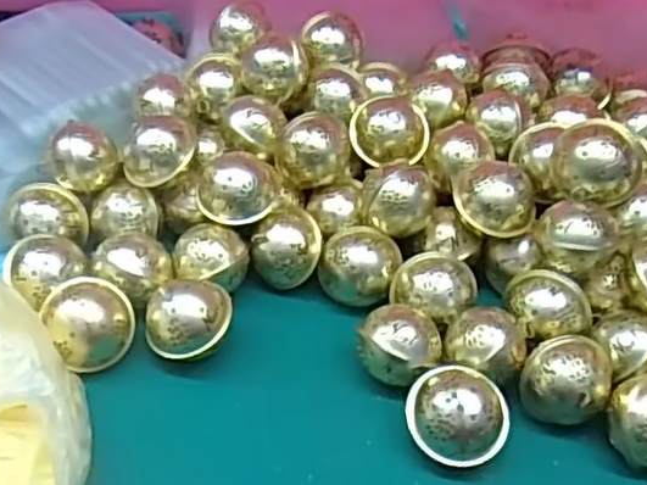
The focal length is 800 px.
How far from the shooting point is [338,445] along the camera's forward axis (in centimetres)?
53.4

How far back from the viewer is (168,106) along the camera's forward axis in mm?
675

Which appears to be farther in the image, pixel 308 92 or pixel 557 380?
pixel 308 92

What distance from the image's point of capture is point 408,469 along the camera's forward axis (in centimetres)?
52.0

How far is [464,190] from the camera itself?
621 millimetres

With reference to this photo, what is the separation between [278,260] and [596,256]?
23.4 cm

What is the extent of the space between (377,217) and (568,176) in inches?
5.85

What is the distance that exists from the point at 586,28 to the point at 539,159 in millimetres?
376

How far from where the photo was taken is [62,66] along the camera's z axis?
2.373ft

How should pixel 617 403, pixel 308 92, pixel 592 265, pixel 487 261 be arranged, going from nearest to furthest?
1. pixel 617 403
2. pixel 592 265
3. pixel 487 261
4. pixel 308 92

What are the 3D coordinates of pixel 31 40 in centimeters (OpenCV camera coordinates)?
(-27.7, -19.1, 75.1)

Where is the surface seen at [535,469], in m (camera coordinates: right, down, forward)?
(0.140, 0.150, 0.532)

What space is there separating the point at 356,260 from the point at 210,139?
0.205 meters

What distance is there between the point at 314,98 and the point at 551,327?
0.287m

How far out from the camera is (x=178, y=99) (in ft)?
2.229

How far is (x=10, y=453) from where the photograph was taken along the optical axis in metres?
0.475

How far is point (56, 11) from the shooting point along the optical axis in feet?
2.614

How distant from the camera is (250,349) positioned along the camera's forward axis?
0.587 metres

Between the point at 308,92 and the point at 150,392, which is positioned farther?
the point at 308,92

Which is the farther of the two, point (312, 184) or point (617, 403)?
point (312, 184)

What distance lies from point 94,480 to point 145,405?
2.56 inches

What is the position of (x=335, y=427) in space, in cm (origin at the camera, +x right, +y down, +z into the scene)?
(0.8, 12.5, 54.4)

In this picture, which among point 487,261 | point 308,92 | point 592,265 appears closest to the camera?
point 592,265
